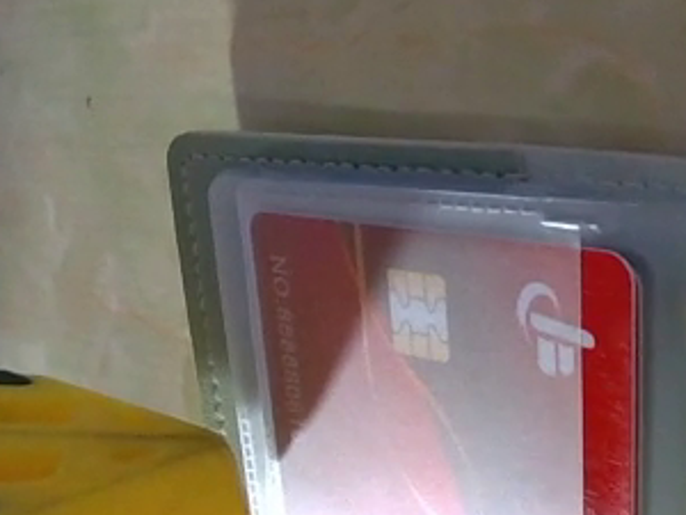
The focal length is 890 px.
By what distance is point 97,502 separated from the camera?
109mm

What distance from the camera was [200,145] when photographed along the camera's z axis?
144 mm

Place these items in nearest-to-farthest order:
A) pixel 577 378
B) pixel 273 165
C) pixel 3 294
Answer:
1. pixel 577 378
2. pixel 273 165
3. pixel 3 294

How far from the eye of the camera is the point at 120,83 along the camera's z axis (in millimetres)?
154

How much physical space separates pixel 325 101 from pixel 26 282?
0.10 m

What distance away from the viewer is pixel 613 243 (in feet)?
0.31

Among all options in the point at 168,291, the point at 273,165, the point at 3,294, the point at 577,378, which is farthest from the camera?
the point at 3,294

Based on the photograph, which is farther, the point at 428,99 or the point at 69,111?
the point at 69,111

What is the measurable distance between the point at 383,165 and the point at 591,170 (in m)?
0.03

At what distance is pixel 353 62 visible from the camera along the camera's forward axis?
0.386 ft

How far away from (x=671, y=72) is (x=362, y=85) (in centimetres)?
4.3

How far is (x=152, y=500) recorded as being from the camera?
116mm

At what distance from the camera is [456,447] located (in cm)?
11.4

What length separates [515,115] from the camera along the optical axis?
0.10m

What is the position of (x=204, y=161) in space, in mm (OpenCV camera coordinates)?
(-21, -15, 144)

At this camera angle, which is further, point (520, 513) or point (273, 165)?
point (273, 165)

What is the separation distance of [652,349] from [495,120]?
33 millimetres

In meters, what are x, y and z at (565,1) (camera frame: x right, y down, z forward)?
(0.024, -0.028, 0.094)

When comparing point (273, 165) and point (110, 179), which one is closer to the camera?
point (273, 165)

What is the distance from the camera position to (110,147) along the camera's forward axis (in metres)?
0.16

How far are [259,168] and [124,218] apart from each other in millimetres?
41

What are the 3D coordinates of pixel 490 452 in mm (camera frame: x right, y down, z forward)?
(19, 24, 111)

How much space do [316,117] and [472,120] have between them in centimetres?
2.6
